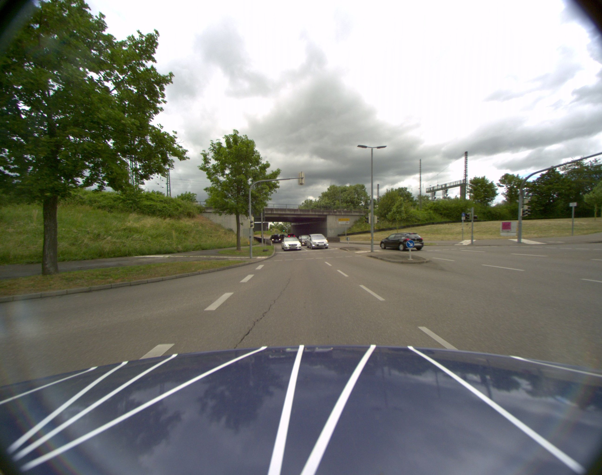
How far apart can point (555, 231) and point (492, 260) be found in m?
21.3

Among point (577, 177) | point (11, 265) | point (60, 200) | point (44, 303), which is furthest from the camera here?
point (577, 177)

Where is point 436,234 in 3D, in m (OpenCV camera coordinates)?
(19.05, -0.78, 30.09)

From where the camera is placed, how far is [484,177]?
48.5 meters

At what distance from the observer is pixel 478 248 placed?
57.0 feet

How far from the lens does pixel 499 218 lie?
4667cm

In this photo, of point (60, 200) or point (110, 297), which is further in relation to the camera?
point (60, 200)

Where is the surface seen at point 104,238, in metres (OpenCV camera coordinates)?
(-14.69, -0.11, 15.73)

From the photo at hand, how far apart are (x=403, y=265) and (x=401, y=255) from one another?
17.7 ft

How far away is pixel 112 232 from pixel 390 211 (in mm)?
40496

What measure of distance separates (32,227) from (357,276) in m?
23.6

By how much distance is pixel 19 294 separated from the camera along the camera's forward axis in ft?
20.8

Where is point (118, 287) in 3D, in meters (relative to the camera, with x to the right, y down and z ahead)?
(-6.56, 1.69, 7.55)

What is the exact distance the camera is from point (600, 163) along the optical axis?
45.8 metres

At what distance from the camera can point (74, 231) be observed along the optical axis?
1599cm

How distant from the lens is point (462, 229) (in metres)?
30.9

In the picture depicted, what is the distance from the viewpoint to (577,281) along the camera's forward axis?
6.40 m

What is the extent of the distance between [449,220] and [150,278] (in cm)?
5201

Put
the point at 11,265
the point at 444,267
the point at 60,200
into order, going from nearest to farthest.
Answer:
1. the point at 60,200
2. the point at 444,267
3. the point at 11,265

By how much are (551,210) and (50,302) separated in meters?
76.0

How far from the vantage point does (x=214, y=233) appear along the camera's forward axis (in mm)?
28501

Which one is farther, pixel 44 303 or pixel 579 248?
pixel 579 248

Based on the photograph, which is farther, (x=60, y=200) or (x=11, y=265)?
(x=11, y=265)
